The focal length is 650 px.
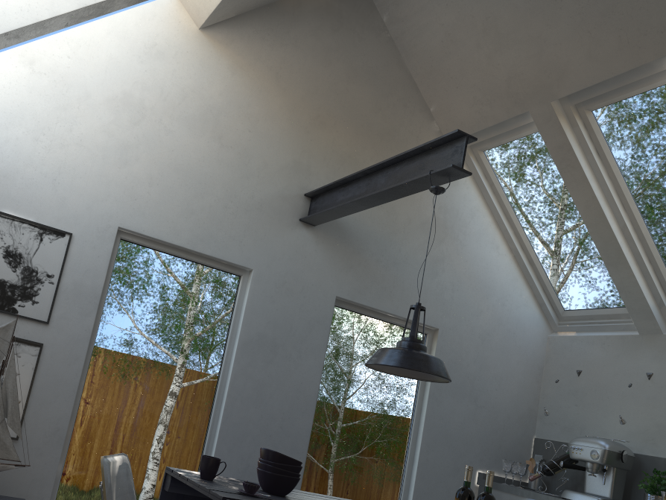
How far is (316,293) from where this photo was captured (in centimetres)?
476

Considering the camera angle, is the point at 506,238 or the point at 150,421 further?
the point at 506,238

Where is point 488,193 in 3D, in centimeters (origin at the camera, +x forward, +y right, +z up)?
(572, 127, 46)

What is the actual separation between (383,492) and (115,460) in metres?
2.52

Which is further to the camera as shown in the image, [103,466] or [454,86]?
[454,86]

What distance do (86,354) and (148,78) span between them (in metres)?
1.87

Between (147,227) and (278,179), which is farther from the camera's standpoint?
(278,179)

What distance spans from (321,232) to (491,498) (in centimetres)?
231

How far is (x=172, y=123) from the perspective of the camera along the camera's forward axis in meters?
4.34

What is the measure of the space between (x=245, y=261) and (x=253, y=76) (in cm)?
134

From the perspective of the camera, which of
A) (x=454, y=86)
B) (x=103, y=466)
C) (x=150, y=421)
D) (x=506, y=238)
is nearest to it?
(x=103, y=466)

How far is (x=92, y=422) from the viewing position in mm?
3863

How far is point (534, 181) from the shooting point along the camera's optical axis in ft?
17.9

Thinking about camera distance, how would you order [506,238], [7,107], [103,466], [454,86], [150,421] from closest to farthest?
[103,466]
[7,107]
[150,421]
[454,86]
[506,238]

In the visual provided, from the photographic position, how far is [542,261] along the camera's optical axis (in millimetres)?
5810

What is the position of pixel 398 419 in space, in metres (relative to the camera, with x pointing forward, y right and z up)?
(5.09, 0.49, -1.31)

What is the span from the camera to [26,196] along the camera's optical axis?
3758mm

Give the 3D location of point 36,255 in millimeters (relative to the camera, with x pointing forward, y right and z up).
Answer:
(3733, -1784, -29)

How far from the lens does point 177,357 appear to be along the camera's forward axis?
4.22 metres

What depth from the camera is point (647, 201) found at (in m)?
4.88

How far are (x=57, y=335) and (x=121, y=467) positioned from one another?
1.07 m

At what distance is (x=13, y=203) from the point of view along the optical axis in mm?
3714

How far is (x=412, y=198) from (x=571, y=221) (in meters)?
1.22
